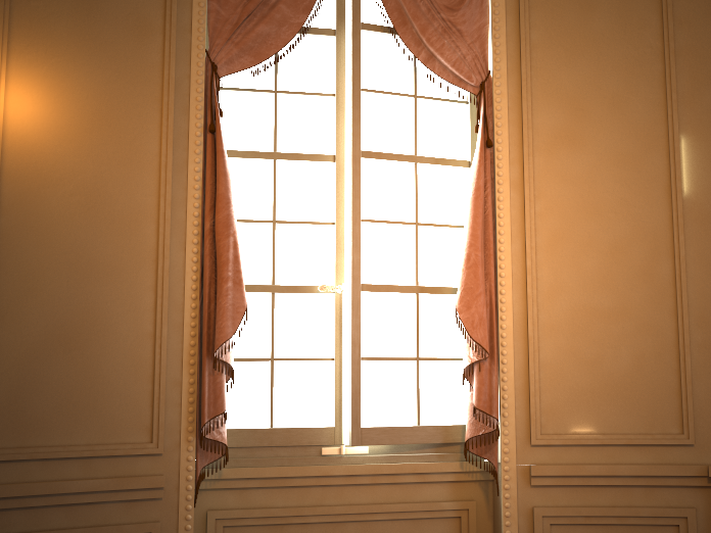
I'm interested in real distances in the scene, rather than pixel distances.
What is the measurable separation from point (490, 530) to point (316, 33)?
2480 mm

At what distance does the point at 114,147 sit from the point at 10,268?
64 cm

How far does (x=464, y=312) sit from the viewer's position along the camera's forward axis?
13.0 ft

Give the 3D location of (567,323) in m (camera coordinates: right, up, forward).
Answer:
(0.95, -0.25, 3.99)

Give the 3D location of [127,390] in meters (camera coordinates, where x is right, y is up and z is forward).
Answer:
(-0.91, -0.49, 3.69)

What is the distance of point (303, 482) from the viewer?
404 centimetres

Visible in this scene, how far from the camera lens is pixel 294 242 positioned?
4.20 m

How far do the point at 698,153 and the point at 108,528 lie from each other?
293cm

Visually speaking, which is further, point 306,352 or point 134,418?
point 306,352

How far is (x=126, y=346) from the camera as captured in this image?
3707mm

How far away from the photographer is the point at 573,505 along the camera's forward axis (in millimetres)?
3882

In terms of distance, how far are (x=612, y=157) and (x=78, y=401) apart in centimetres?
250

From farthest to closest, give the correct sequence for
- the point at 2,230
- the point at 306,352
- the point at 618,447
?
1. the point at 306,352
2. the point at 618,447
3. the point at 2,230

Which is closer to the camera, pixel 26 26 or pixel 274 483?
pixel 26 26

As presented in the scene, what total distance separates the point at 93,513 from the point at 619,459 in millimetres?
2177

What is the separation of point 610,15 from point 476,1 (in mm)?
628

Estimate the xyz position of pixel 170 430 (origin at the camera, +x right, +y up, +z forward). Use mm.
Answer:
(-747, -663, 3734)

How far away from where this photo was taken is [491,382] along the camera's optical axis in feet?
12.9

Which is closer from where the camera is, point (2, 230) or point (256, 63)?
point (2, 230)

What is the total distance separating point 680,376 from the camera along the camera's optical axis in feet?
12.6

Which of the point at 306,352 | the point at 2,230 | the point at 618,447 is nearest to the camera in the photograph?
the point at 2,230

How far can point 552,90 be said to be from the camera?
4143mm

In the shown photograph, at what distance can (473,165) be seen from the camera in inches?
161
